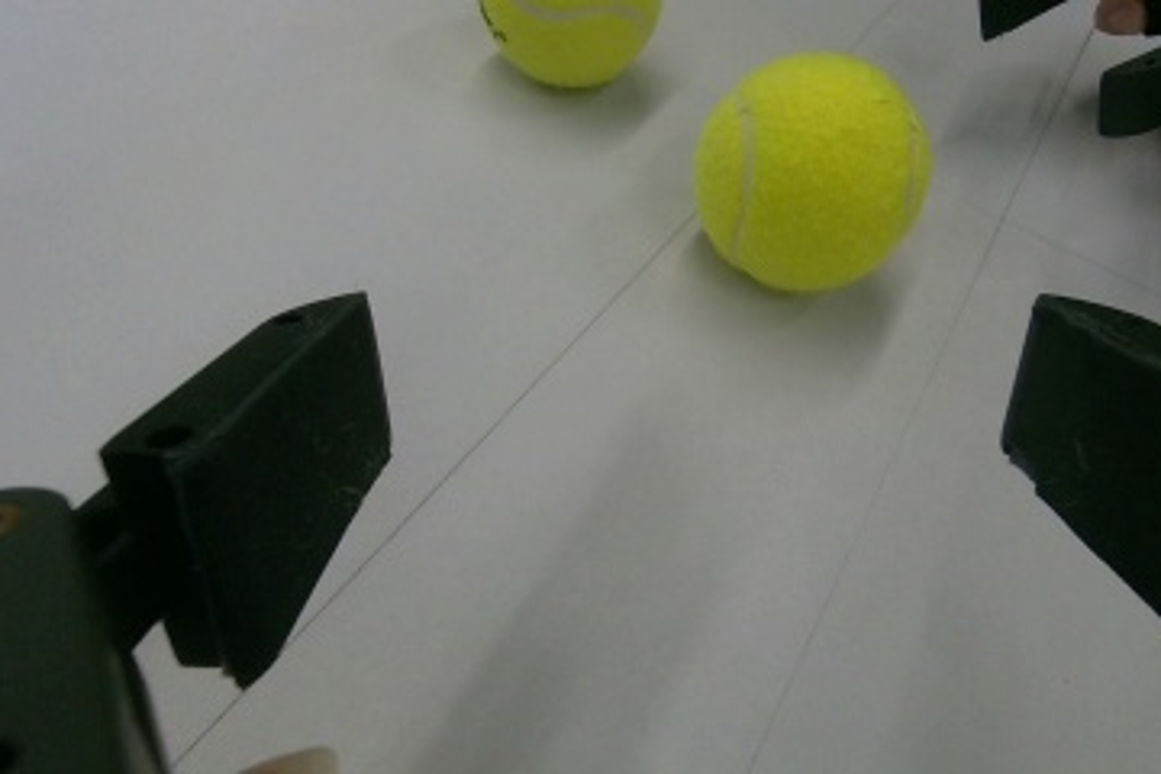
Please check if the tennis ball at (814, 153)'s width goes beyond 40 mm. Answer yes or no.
yes
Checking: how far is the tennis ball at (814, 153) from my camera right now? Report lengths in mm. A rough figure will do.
approximately 174 mm
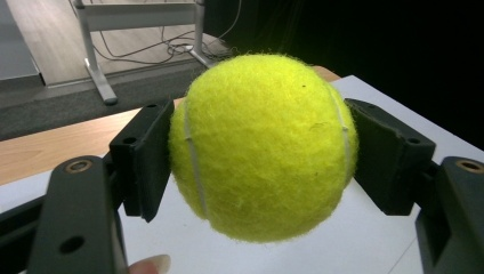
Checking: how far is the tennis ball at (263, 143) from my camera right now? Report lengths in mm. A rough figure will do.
approximately 75 mm
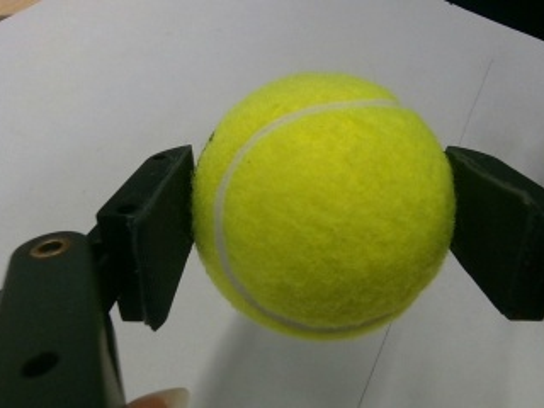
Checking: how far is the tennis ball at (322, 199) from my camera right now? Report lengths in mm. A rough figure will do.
approximately 78 mm
